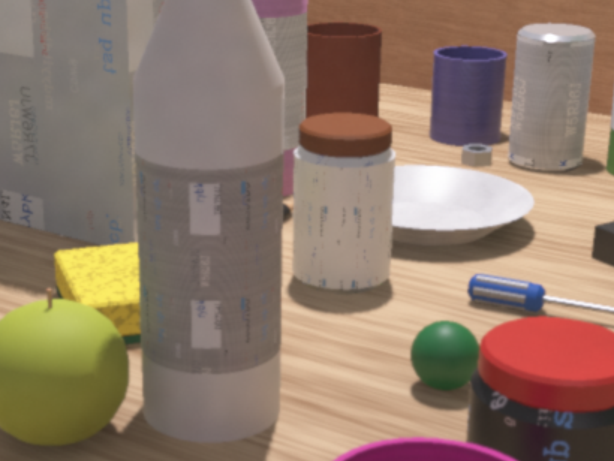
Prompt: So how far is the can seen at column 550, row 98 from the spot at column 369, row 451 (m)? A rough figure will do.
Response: 0.70

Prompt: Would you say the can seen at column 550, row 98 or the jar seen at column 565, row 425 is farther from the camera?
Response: can

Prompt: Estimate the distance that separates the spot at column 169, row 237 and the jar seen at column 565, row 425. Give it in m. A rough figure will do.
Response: 0.21

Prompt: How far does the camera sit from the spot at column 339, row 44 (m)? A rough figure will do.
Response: 1.21

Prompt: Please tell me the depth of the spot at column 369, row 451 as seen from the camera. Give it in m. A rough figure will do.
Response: 0.44

